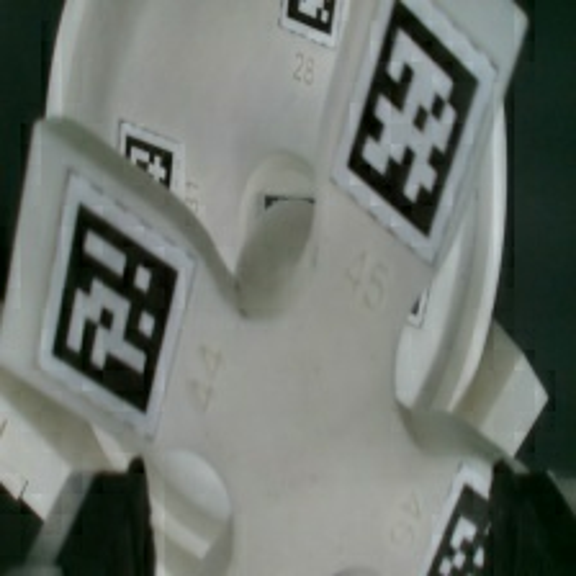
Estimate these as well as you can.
Give me the range from the camera to the spot at pixel [160, 93]. I need it in centimetres. Round it.
That's 18 cm.
Give me the range from the camera to the spot at pixel [510, 304]. I need it in centimetres. Round it.
That's 21 cm.
Give me the range from the camera to the spot at pixel [279, 412]. I need it in centimetres. Round it.
That's 9 cm.
